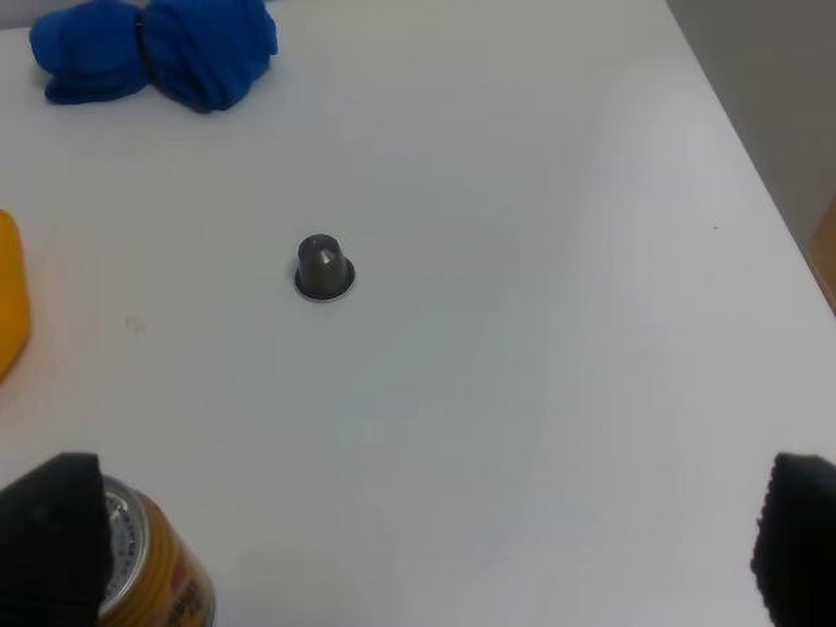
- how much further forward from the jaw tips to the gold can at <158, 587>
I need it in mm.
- 134 mm
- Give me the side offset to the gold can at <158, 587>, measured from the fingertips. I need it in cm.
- 9.3 cm to the left
